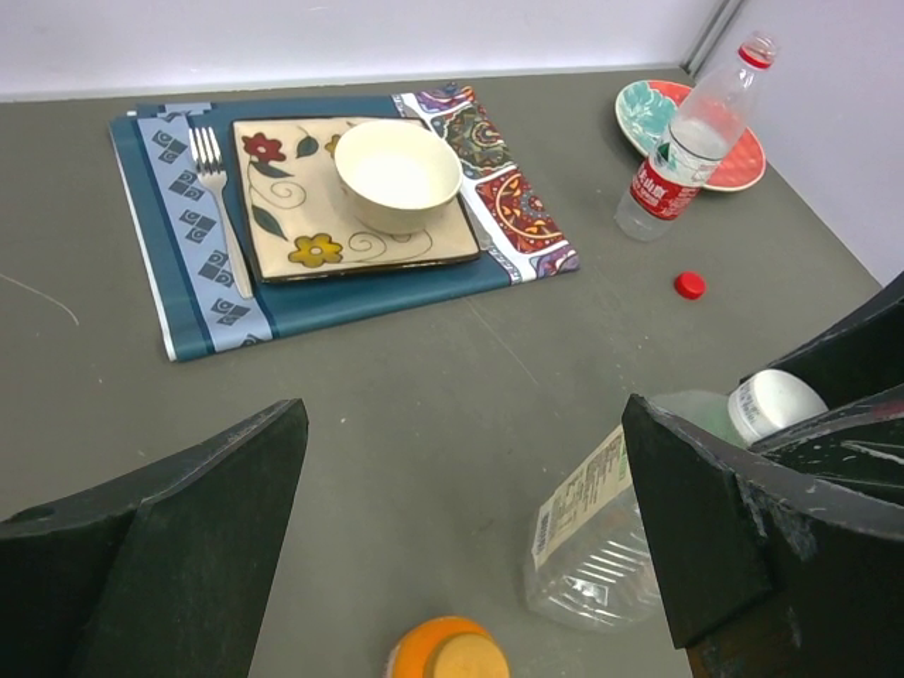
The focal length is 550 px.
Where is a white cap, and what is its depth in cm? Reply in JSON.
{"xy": [773, 399], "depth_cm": 24.1}
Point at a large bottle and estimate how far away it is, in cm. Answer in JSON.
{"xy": [708, 126], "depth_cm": 51.4}
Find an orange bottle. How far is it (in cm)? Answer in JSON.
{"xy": [447, 649], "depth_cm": 26.6}
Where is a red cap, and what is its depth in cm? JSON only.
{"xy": [688, 283], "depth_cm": 60.0}
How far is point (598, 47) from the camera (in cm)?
82.7
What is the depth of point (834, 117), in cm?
76.2
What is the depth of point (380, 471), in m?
0.42
